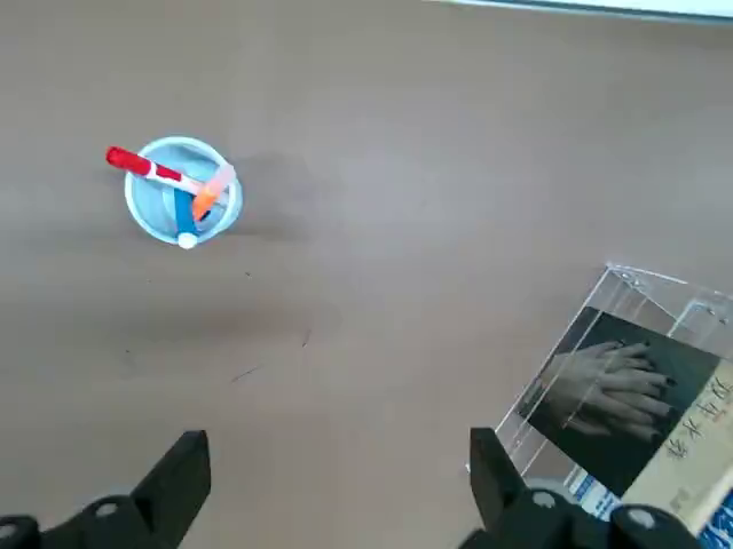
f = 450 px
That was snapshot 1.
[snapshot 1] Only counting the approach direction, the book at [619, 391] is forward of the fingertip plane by 30 centimeters.
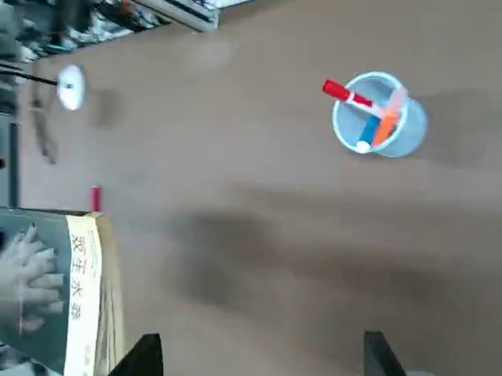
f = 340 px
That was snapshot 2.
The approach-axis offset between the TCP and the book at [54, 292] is 22 centimeters.
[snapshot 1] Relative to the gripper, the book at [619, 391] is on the right.
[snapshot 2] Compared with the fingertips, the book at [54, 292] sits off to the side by 25 centimeters left.
